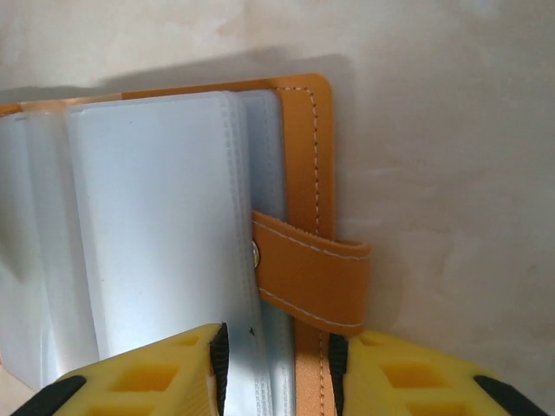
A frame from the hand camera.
camera-to-spot at pixel (x=290, y=30) distance = 8 centimetres.
Euclidean the spot at pixel (x=94, y=380)–the spot at pixel (x=277, y=171) = 6 centimetres.
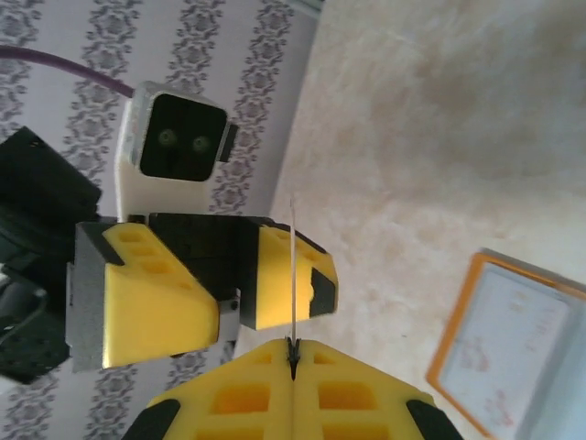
camera-to-spot at pixel (x=234, y=183) distance = 73 centimetres.
Euclidean the spot at pixel (x=308, y=113)–the spot at pixel (x=206, y=162) = 46 centimetres.
